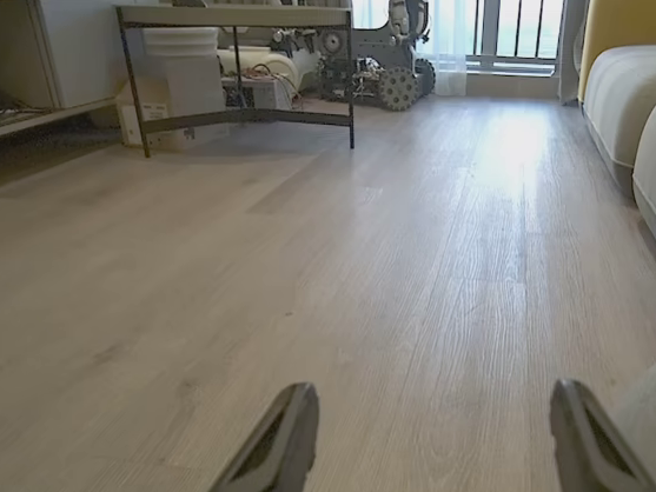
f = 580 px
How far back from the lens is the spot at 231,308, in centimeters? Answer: It's roughly 111.3 cm from the lens.
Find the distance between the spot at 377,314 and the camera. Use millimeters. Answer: Around 1050 mm.
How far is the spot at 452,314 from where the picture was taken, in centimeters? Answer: Roughly 103.0 cm.
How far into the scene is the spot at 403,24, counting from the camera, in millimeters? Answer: 3142 mm from the camera.
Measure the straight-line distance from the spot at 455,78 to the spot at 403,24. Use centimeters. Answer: My estimate is 58.3 cm.
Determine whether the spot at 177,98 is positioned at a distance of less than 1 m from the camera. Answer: No
